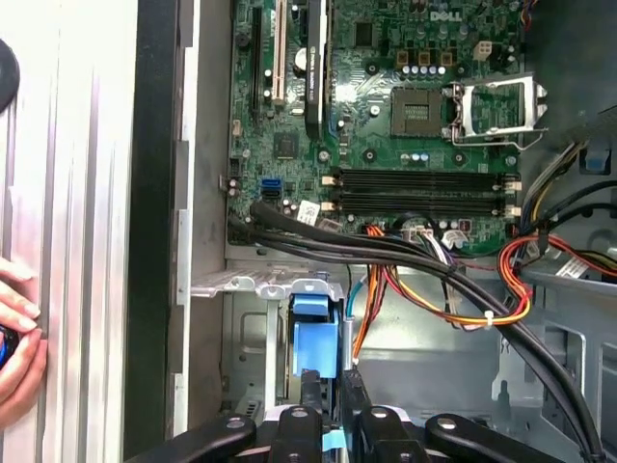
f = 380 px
The disk at pixel x=315, y=338 sits 187 mm from the camera.
The photo places the spot at x=357, y=439 at a depth of 115 mm.
The spot at x=242, y=95 lies at roughly 331 mm from the camera.
The camera is separated from the spot at x=474, y=285 by 256 mm.
Of the spot at x=433, y=44 and the spot at x=474, y=321, the more remote from the camera is the spot at x=433, y=44.
